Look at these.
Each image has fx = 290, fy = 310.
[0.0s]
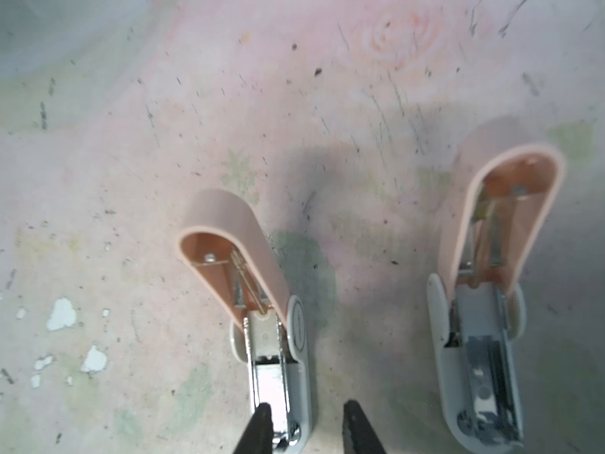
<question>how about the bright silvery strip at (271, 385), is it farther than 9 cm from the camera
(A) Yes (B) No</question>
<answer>A</answer>
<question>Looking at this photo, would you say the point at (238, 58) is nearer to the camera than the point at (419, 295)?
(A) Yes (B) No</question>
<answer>B</answer>
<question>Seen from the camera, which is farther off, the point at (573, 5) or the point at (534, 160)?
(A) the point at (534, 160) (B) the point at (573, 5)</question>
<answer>B</answer>
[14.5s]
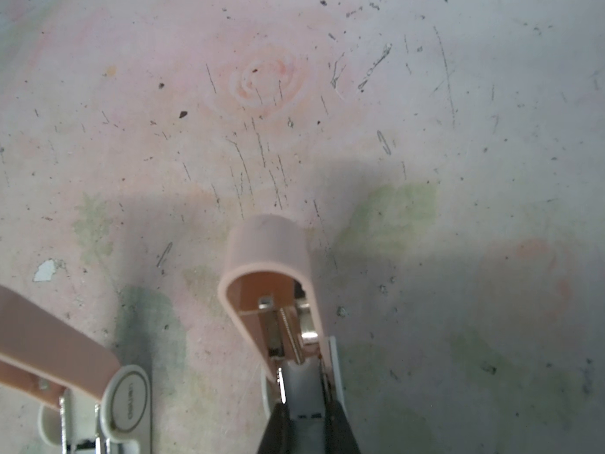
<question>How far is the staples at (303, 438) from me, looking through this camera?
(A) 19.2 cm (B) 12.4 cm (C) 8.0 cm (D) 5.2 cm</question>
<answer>C</answer>
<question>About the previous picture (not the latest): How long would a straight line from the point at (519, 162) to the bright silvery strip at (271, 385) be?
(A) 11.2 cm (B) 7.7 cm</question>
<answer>A</answer>
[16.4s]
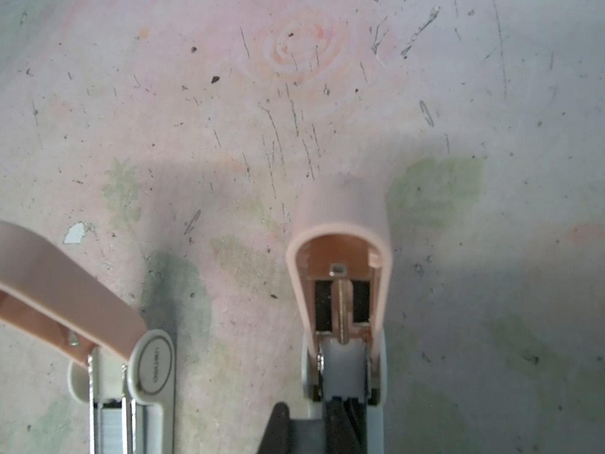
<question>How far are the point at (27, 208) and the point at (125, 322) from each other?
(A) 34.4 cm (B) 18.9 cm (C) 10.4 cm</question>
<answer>C</answer>
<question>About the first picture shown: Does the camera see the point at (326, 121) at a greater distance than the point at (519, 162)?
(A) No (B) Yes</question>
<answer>B</answer>
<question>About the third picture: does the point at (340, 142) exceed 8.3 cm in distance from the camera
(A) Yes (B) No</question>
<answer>A</answer>
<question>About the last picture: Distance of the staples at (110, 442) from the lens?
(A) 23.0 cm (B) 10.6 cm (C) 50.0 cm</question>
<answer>B</answer>
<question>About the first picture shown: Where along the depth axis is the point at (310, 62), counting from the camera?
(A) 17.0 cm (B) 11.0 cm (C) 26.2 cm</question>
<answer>A</answer>
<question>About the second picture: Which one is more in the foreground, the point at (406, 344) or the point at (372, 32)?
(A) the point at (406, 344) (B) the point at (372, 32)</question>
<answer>A</answer>
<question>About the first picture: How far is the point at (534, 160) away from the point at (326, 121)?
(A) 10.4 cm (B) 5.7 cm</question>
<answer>A</answer>
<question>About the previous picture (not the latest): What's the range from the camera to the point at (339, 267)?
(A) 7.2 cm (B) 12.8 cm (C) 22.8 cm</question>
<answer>B</answer>
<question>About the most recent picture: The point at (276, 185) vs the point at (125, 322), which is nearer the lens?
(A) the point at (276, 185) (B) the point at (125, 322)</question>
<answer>B</answer>
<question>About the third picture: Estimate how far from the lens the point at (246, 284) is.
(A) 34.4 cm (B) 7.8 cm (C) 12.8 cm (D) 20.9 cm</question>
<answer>C</answer>
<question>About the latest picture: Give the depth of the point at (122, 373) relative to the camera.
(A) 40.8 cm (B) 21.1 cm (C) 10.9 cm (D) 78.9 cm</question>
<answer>C</answer>
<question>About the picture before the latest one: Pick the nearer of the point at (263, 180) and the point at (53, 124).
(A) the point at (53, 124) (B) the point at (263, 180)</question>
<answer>B</answer>
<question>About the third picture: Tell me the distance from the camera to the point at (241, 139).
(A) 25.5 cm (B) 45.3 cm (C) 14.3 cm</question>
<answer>C</answer>
